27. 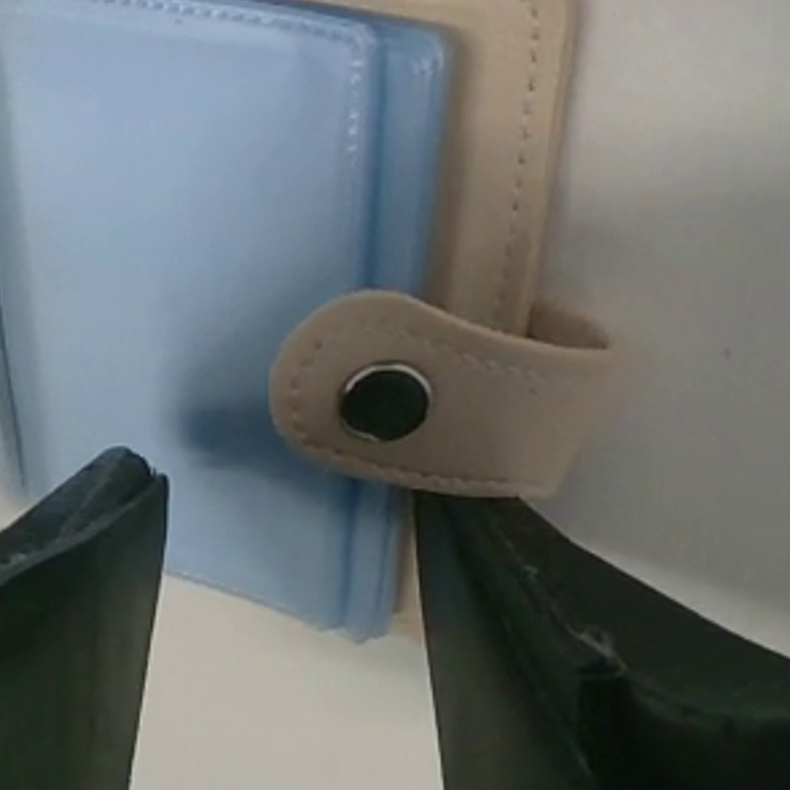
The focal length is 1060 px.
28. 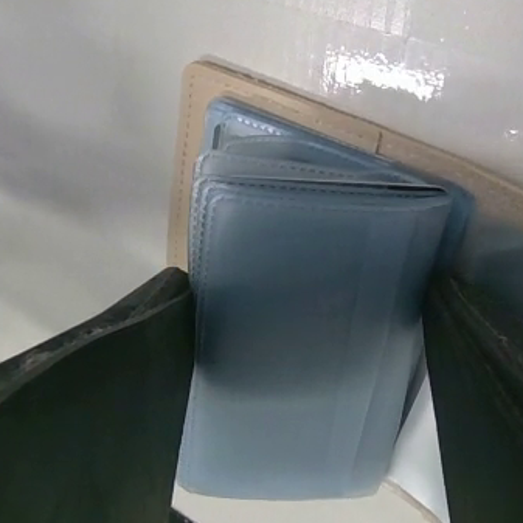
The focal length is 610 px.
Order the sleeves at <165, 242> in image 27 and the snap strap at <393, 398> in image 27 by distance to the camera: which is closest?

The snap strap

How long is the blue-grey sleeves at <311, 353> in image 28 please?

Approx. 9.6 cm

